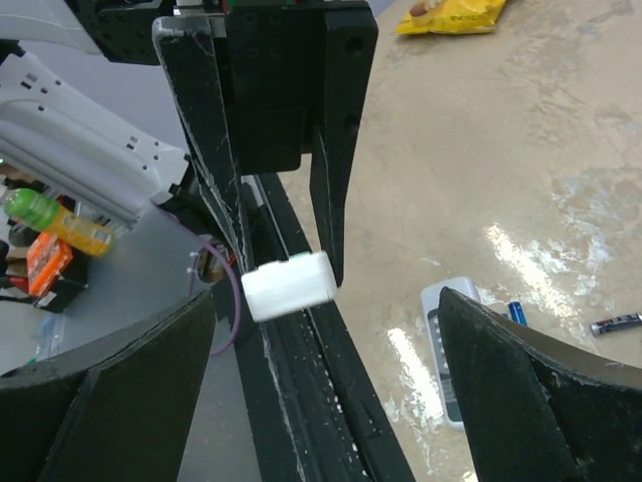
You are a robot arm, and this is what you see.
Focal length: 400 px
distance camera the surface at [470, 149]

46.2 centimetres.

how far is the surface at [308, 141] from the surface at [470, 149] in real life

30.8 centimetres.

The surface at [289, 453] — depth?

40.4 centimetres.

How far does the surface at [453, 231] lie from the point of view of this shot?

42.5 centimetres.

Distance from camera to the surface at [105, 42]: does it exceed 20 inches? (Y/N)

N.

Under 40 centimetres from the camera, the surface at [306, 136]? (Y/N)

Y.

